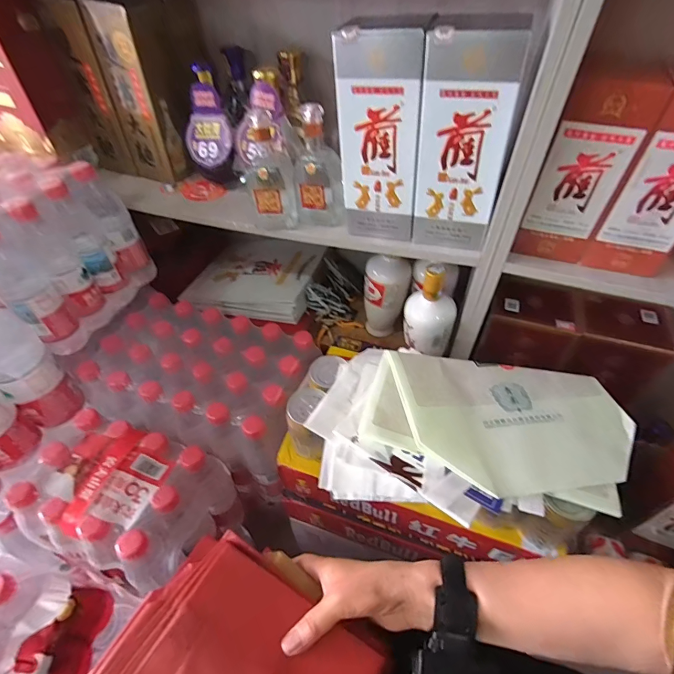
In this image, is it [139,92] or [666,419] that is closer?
[139,92]

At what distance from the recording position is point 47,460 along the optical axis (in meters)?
0.523

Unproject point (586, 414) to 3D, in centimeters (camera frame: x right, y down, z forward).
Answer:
(31.9, 10.0, 49.0)

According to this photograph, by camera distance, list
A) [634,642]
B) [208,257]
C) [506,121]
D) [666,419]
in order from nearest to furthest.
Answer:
[634,642]
[506,121]
[666,419]
[208,257]

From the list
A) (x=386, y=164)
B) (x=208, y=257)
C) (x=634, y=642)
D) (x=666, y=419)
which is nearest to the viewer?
(x=634, y=642)

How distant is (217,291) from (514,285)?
0.599 meters

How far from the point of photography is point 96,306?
0.669 meters

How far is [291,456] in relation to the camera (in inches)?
22.28

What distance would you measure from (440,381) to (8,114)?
780 mm

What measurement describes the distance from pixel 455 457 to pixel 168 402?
0.422m

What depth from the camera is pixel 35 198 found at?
558 mm

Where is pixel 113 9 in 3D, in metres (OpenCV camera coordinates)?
(-0.298, -0.436, 0.538)

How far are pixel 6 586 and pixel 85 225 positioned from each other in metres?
0.490

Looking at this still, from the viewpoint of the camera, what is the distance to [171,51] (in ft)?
2.171

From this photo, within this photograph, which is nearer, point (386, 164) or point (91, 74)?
point (386, 164)

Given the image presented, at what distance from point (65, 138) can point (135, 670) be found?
75.5 cm

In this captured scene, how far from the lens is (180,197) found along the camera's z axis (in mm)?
696

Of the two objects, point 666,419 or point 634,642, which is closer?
point 634,642

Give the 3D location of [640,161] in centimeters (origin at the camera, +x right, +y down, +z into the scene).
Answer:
(33.1, -19.1, 42.3)

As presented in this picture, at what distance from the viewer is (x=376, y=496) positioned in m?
0.443

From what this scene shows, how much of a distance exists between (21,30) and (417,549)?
3.098 feet

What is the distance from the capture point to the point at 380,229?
575 millimetres

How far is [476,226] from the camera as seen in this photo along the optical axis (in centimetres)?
52.2
